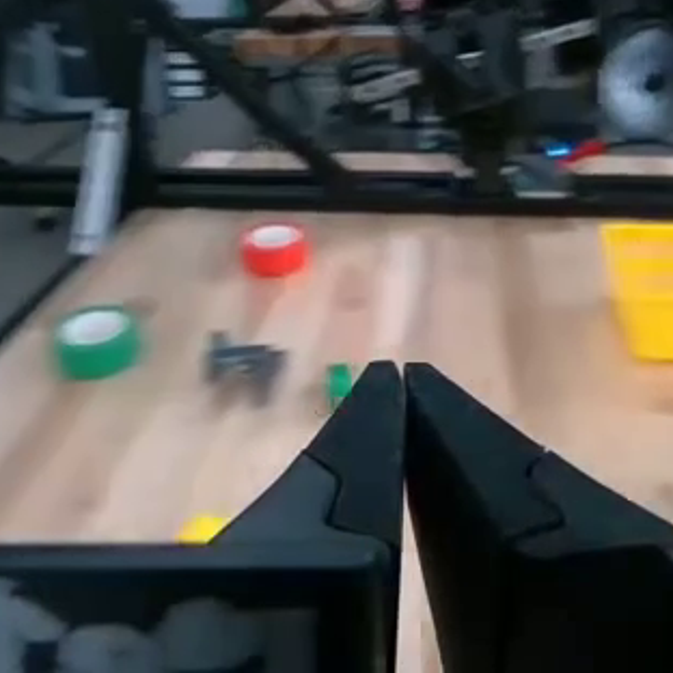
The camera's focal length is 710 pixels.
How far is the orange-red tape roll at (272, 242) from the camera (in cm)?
61.2
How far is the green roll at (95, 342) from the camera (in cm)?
46.8
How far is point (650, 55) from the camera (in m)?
3.170
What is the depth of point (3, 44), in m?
0.791
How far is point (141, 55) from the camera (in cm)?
68.1
